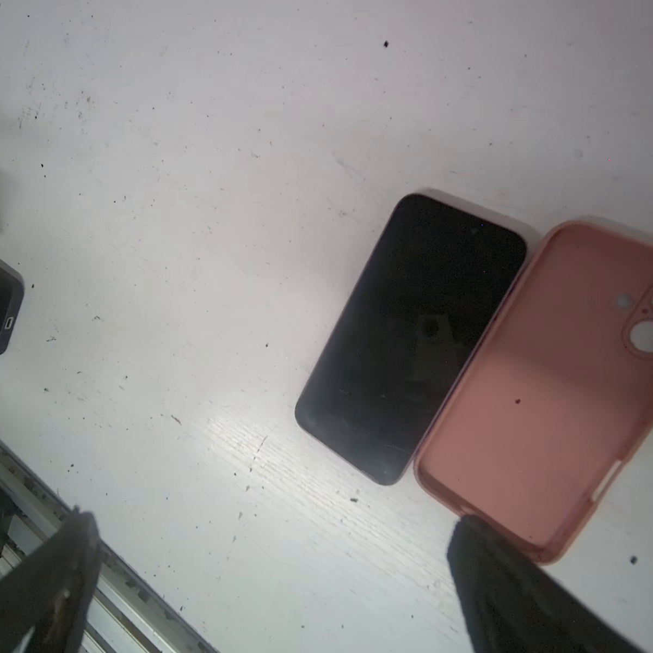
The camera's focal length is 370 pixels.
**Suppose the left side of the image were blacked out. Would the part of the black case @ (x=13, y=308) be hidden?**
yes

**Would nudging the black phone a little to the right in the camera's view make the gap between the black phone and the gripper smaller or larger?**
larger

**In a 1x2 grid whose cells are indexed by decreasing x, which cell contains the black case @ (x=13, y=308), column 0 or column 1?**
column 1

